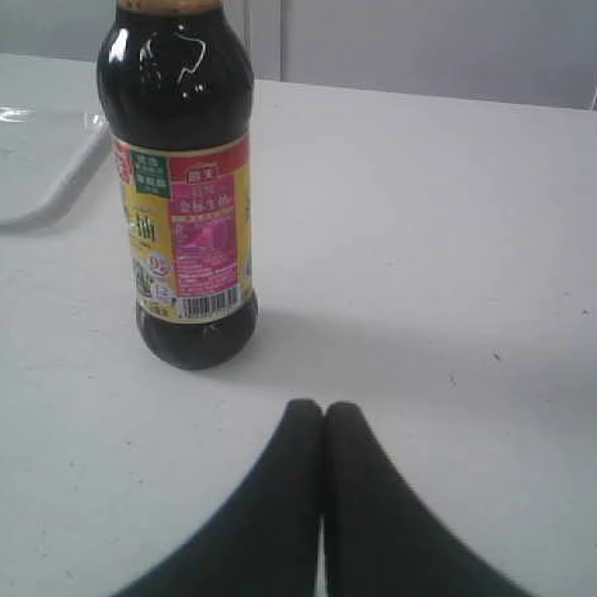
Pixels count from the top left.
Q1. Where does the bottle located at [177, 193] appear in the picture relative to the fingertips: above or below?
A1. Above.

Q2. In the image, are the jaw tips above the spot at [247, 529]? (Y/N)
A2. Y.

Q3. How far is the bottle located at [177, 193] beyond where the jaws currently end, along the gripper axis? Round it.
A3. 16 centimeters.

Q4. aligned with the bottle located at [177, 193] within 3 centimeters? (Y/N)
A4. N

